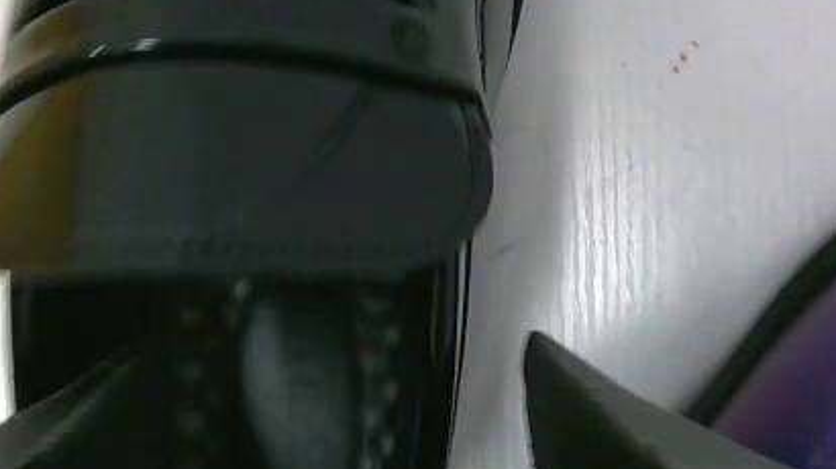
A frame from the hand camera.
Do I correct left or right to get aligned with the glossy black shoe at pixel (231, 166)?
left
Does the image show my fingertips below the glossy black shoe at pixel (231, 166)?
yes
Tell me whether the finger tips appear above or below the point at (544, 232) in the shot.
below
